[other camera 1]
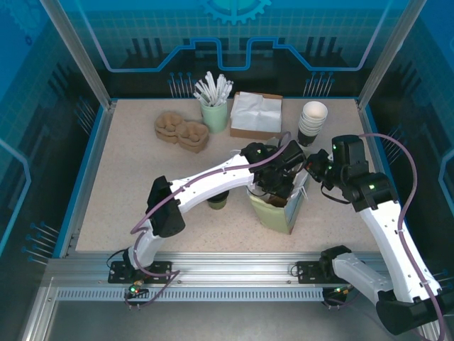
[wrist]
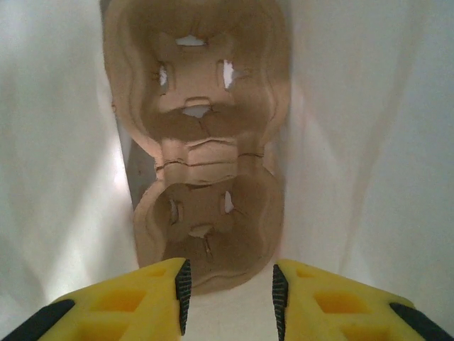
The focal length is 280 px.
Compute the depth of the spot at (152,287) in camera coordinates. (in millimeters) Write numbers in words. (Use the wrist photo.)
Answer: seventy millimetres
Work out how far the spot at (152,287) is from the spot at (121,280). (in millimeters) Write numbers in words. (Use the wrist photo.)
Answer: ten millimetres
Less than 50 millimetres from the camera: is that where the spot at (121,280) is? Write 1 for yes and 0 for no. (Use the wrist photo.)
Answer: 0
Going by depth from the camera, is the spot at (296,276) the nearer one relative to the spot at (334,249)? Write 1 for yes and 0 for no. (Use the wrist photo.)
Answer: 1
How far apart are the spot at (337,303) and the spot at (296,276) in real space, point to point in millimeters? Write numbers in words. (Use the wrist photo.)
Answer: twelve millimetres
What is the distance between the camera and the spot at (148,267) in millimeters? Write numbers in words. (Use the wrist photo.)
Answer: eighty-one millimetres
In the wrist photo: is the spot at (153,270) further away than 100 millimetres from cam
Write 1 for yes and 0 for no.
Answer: 0
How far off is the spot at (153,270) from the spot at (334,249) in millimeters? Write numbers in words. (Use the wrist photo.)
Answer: sixty-nine millimetres
